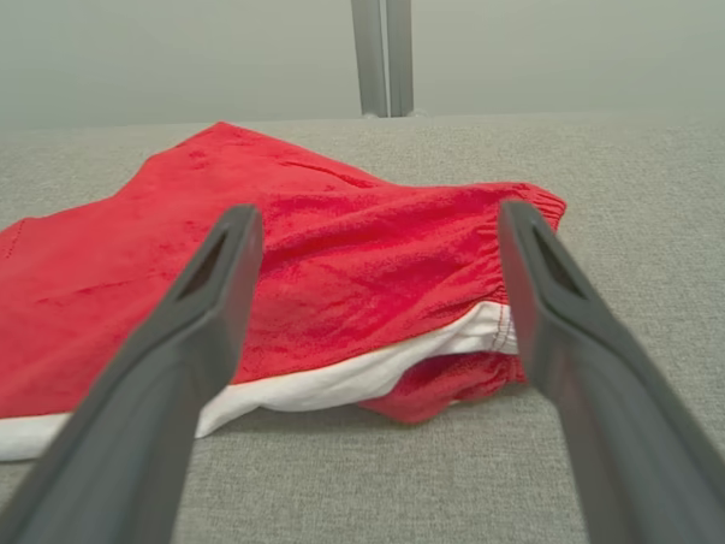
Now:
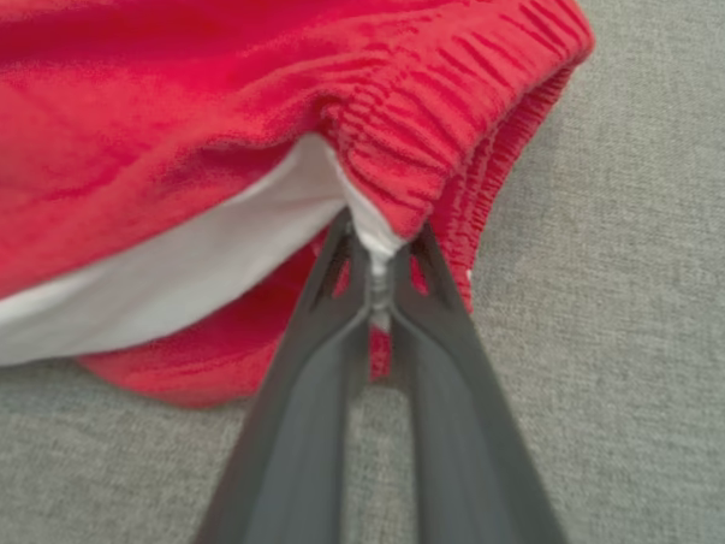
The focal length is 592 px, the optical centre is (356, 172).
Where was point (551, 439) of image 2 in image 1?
hidden
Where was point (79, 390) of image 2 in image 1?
[350, 433]
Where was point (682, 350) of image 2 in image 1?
[659, 365]
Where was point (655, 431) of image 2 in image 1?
hidden
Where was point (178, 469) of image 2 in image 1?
[415, 460]
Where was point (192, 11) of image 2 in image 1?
[384, 228]
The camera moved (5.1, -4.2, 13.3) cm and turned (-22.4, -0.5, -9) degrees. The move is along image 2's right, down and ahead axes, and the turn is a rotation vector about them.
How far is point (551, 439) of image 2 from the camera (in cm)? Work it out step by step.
In image 1: hidden, so can't triangulate
Estimated depth ≈ 12.7 cm
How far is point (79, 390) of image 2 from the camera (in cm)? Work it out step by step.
In image 1: (350, 433)
Lens distortion: small
Corrected for the turn = (350, 433) rotated by (22.4, 0.5, 9) degrees = (336, 184)
Disparity in x = 336 - 79 = 257 px
Pixels from centre = 336 - 356 = -20 px
Depth = (focal length · move right - pixels from centre · move ahead) / disparity = (592 · 5.1 - (-20) · 13.3) / 257 = (3019.2 - (-266)) / 257 = 3285.2 / 257 = 12.8 cm
